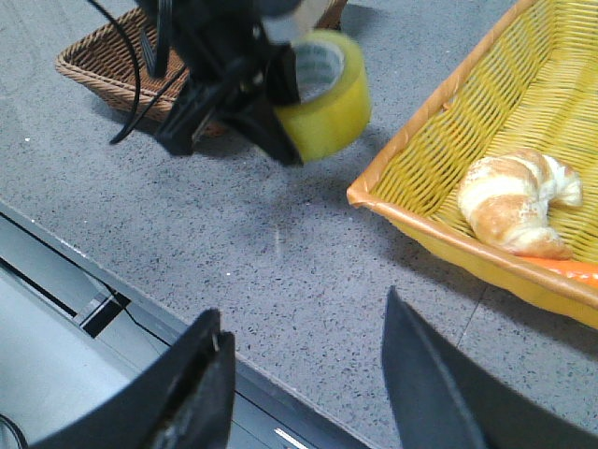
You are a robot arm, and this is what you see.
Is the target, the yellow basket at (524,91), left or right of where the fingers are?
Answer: right
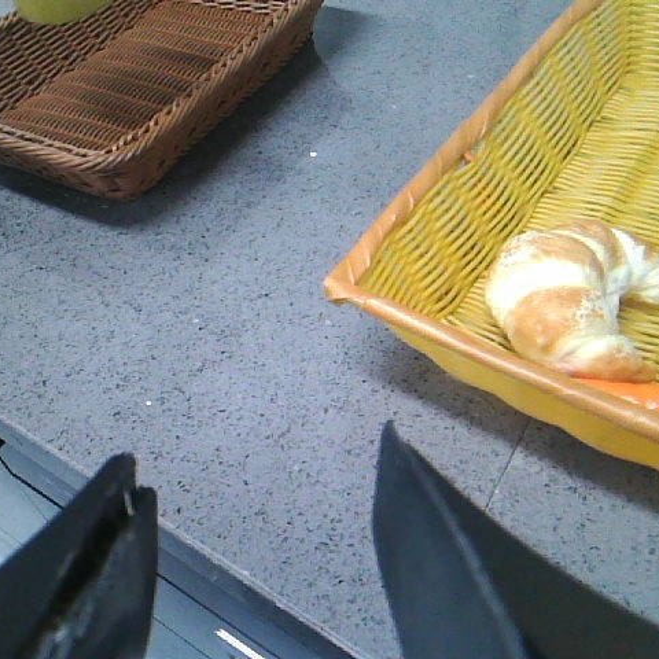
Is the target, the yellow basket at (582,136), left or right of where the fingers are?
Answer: right
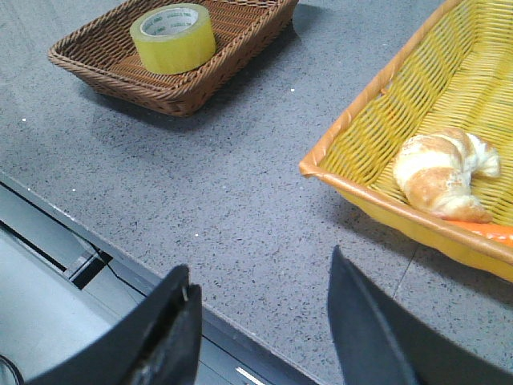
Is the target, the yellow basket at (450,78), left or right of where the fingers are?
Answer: right
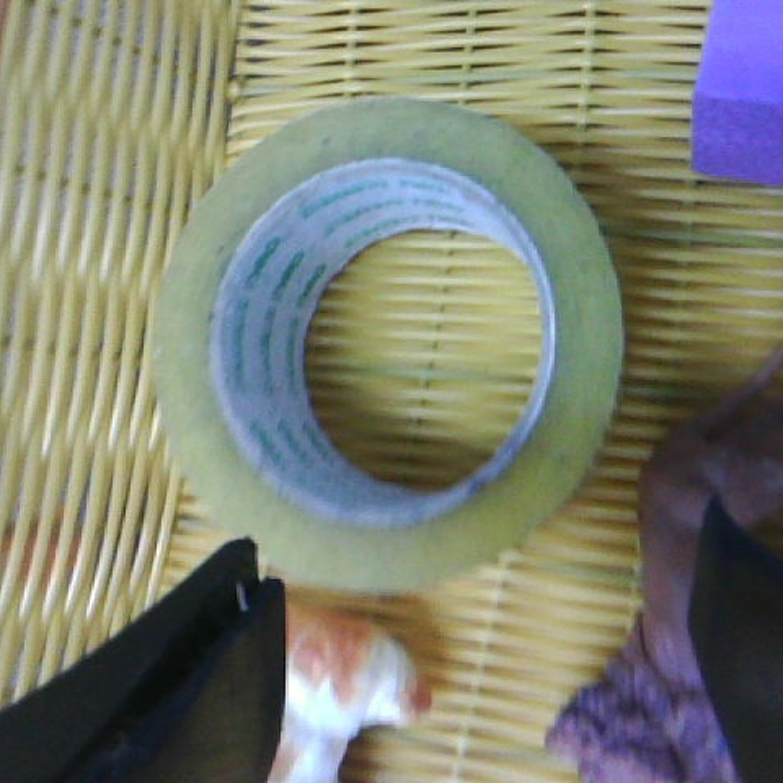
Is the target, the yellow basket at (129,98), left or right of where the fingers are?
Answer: left
